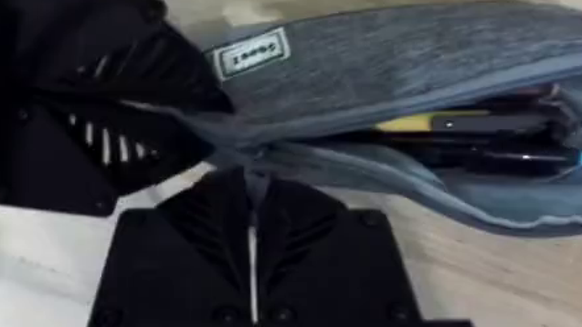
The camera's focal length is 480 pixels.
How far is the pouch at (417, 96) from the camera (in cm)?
21.8
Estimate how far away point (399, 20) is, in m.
0.217
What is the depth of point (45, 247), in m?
0.316
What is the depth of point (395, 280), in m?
0.134
